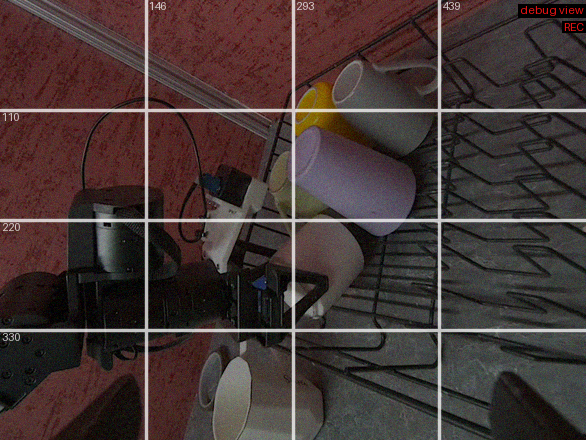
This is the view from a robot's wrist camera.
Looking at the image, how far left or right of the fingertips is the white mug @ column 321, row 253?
Right: 0.6 inches
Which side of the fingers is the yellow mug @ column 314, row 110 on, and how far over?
Right: 0.5 inches
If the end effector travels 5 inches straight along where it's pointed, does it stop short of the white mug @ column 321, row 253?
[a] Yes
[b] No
a
